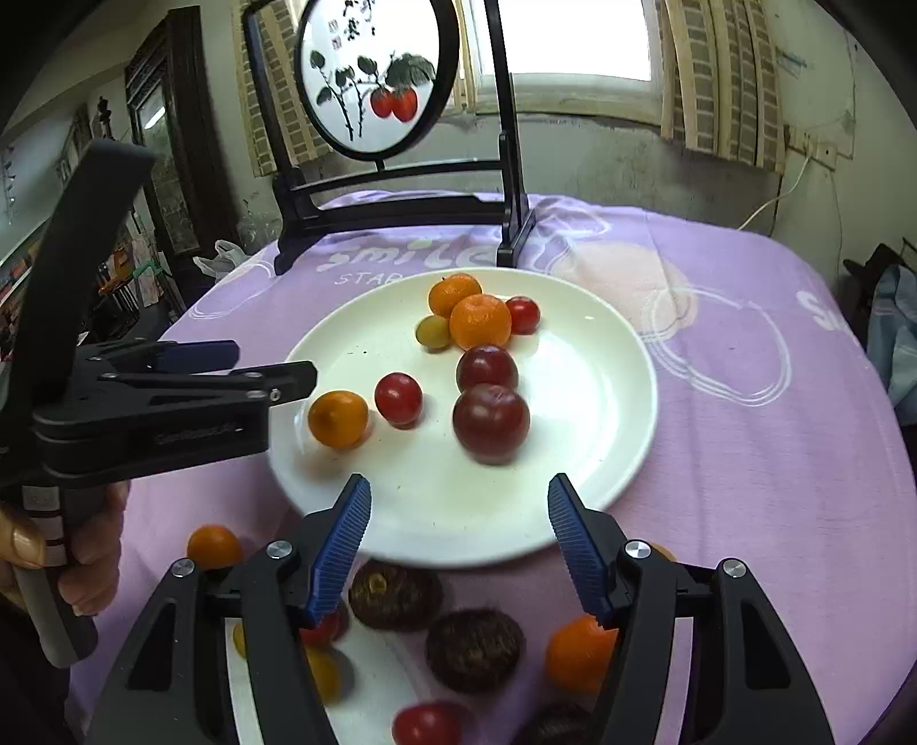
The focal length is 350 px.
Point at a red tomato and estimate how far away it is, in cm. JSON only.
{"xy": [399, 396], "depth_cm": 21.0}
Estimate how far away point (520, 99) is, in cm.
71.0
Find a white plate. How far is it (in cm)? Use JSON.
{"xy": [444, 508], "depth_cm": 18.3}
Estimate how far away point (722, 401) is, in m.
0.198
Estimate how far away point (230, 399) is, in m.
0.097
